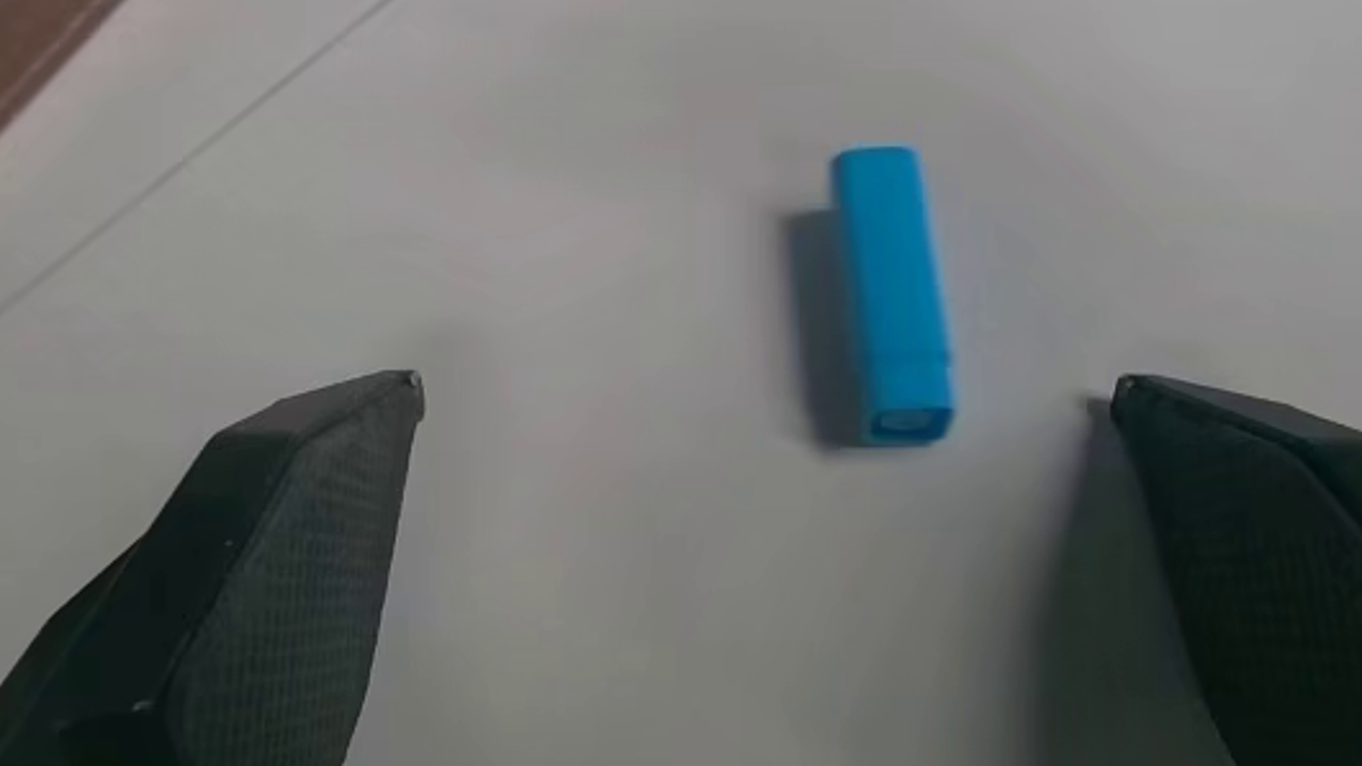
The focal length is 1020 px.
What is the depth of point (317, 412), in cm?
8.2
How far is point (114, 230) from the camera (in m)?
0.130
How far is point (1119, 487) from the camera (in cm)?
9.9
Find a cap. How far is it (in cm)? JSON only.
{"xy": [890, 291], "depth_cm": 10.0}
